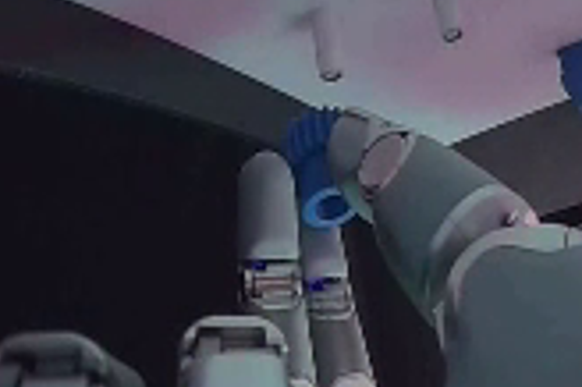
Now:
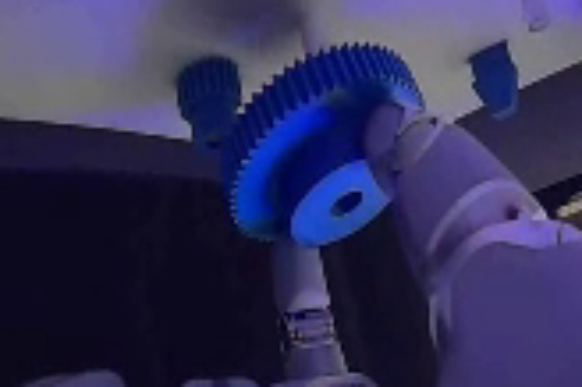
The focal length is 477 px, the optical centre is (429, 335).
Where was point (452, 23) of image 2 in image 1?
[553, 11]
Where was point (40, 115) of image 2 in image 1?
[136, 24]
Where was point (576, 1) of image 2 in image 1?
out of view
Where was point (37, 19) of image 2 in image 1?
out of view
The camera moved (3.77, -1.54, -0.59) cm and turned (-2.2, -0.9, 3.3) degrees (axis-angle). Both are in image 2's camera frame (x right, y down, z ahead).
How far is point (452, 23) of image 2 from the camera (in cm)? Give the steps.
Same point in image 1: (553, 11)
Lens distortion: too large to triangulate
Depth ≈ 16.9 cm
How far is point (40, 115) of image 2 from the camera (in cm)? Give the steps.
Same point in image 1: (136, 24)
Lens distortion: too large to triangulate
Depth ≈ 11.9 cm
